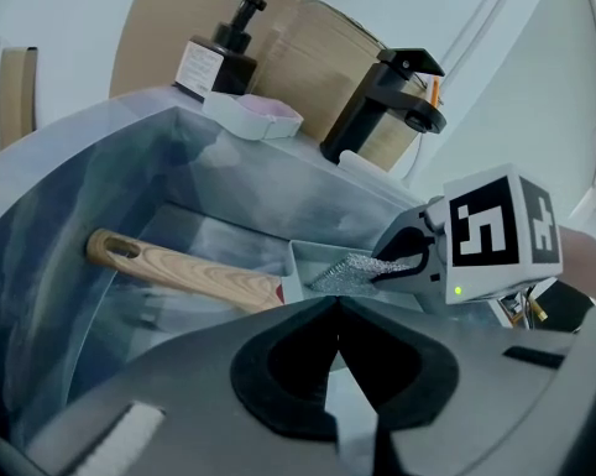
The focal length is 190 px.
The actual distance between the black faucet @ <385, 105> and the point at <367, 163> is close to 94mm.
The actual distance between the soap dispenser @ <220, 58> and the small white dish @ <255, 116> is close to 86mm.
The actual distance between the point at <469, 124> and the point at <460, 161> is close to 102mm.
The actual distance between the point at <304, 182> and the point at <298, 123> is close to 87mm.
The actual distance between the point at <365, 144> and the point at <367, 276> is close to 248mm.
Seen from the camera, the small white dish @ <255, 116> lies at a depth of 154mm.
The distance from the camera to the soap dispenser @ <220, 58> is 140mm.
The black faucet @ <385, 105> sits 141mm from the camera.
